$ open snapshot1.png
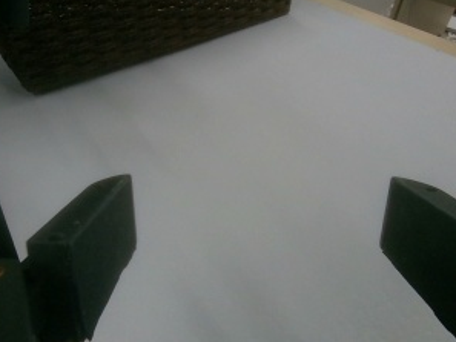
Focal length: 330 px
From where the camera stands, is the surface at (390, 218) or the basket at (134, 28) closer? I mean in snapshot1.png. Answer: The surface at (390, 218).
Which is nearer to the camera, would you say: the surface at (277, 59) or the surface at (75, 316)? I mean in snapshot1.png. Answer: The surface at (75, 316).
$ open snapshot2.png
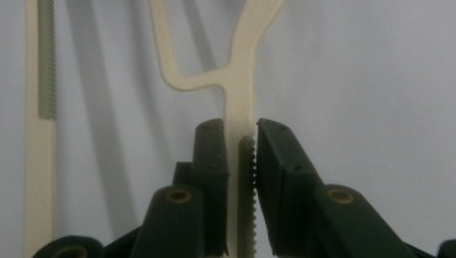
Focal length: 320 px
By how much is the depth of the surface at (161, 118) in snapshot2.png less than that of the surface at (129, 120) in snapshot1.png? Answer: 15.1 cm.
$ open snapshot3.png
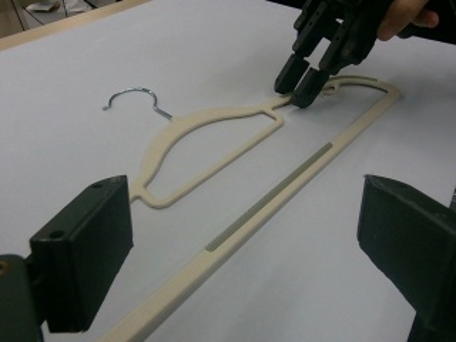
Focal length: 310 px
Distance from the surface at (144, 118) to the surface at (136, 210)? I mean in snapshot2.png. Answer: 4.7 cm.
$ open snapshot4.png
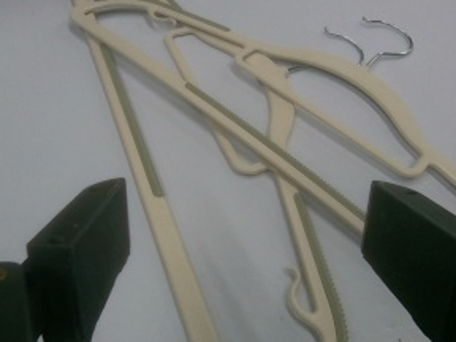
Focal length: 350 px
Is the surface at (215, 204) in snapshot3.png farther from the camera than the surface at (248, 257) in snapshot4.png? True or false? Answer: True.
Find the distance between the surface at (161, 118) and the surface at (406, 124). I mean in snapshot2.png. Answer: 13.5 cm.
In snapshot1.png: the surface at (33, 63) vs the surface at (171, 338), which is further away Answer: The surface at (33, 63).
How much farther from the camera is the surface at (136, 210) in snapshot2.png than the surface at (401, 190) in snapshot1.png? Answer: 6.5 cm.
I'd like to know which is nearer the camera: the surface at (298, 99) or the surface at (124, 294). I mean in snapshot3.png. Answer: The surface at (124, 294).
